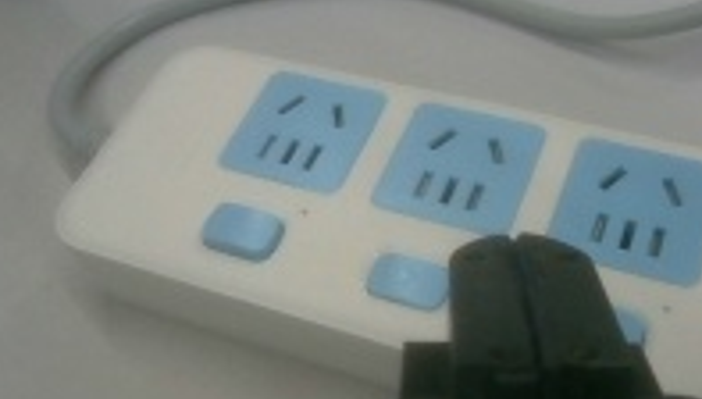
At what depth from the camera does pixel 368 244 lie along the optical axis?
0.176 meters

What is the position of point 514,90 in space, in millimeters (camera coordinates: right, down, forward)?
(50, -33, 234)

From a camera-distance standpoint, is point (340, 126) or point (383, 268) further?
point (340, 126)

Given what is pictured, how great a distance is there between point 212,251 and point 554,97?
0.112 m

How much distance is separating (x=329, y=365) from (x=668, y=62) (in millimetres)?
138

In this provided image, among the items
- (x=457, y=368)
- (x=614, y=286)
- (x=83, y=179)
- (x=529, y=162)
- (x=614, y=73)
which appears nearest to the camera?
(x=457, y=368)

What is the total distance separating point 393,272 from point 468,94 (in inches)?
3.39

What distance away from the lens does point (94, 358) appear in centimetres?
20.7

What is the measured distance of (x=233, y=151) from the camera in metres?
0.200

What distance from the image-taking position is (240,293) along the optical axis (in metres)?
0.176

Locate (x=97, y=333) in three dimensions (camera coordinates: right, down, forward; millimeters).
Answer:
(-66, 35, 211)

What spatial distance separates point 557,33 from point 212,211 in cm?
12.4

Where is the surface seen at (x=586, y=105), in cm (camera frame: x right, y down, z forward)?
(7.0, -2.8, 22.6)

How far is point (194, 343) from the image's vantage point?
0.203m

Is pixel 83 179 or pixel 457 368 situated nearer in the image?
pixel 457 368

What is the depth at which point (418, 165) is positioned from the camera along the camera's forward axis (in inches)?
7.32

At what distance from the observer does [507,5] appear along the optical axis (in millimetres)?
249

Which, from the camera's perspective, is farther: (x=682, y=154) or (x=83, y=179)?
(x=83, y=179)

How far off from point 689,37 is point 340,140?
120mm

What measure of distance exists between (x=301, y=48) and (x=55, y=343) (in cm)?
11.8

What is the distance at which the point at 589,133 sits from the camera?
0.183 meters

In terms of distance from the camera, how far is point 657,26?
0.223 metres

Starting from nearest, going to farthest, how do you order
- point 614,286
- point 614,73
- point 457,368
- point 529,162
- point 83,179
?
point 457,368
point 614,286
point 529,162
point 83,179
point 614,73
